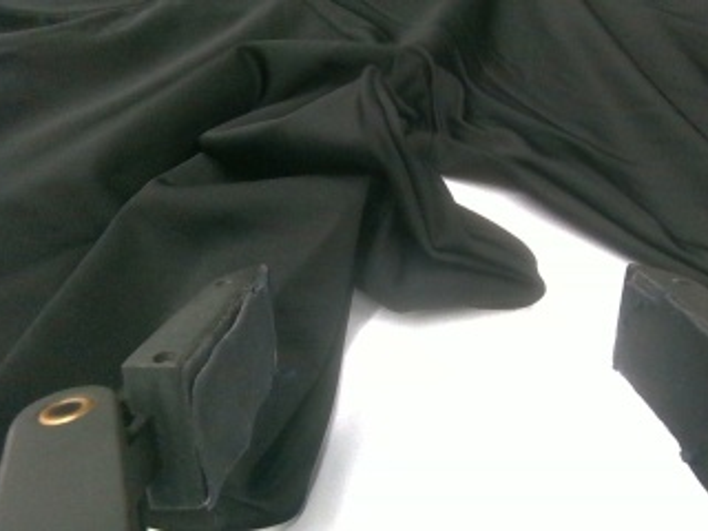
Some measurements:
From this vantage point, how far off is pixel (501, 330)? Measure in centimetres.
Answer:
16 cm
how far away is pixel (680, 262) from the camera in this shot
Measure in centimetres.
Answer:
17 cm
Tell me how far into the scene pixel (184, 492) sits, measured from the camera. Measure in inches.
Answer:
3 in
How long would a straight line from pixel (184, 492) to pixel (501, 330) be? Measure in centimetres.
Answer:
11 cm
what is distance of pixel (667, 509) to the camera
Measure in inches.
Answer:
5 in
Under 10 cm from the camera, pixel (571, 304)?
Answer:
nope
